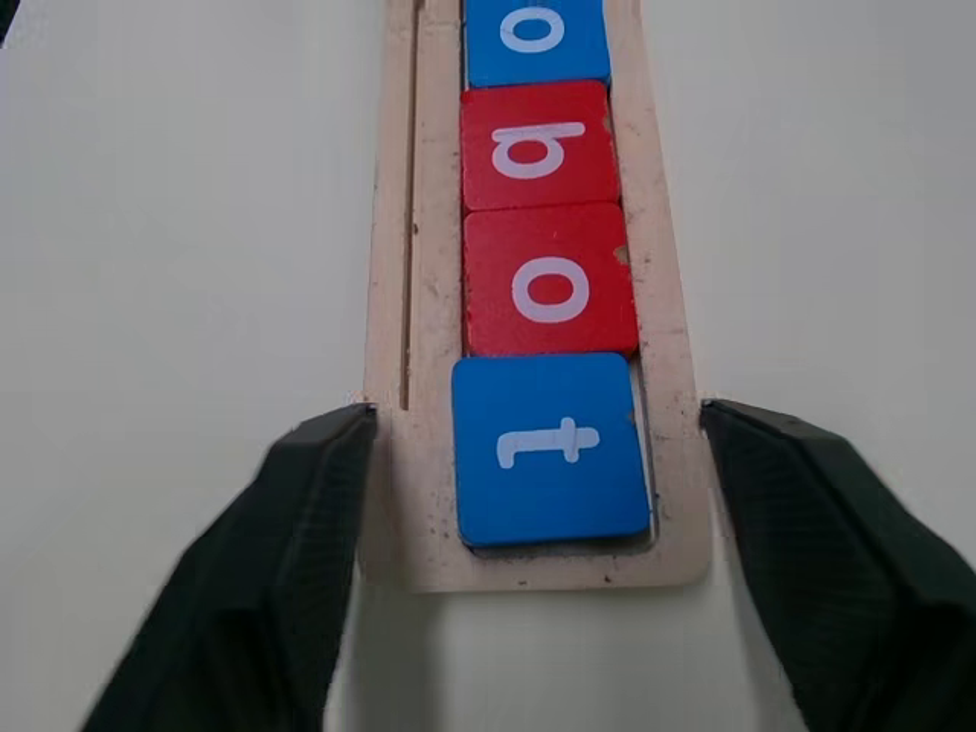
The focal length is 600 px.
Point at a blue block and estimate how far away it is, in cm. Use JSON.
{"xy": [546, 449], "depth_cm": 9.3}
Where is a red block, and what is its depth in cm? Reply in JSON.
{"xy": [537, 141], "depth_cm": 11.6}
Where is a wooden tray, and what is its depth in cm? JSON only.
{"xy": [412, 548], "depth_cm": 9.8}
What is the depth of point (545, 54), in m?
0.12
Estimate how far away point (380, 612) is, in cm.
9.8
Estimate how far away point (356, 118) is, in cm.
14.1
